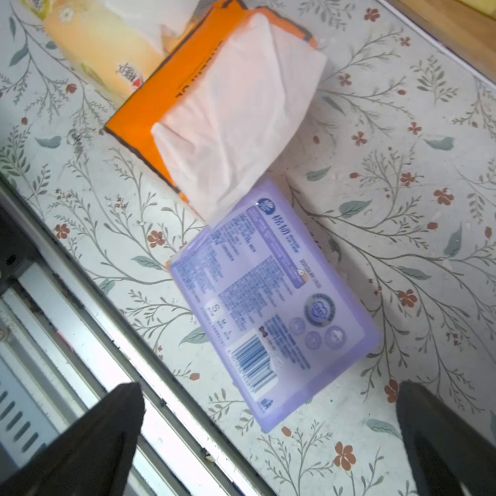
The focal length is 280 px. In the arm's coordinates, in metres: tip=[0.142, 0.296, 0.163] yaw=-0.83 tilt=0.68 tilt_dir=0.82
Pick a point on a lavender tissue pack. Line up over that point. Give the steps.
Lavender tissue pack: pixel (287, 324)
Spot straight below the gripper: (279, 356)
Error right in the image ≈ 0.006 m
Error up in the image ≈ 0.019 m
Image right, in the arm's axes = (cos(yaw), sin(yaw)) = (cos(-0.83), sin(-0.83)) = (0.675, -0.738)
Image up, in the arm's axes = (-sin(yaw), cos(yaw)) = (0.738, 0.675)
Move = error right × image right + error up × image up = 0.006 × (0.675, -0.738) + 0.019 × (0.738, 0.675) = (0.018, 0.008) m
Target = tip + move = (0.142, 0.296) + (0.018, 0.008) = (0.160, 0.304) m
Distance to move = √(0.018² + 0.008²) = 0.01970 m
Lined up already (within 0.02 m)? 0.01970 < 0.02, so yes
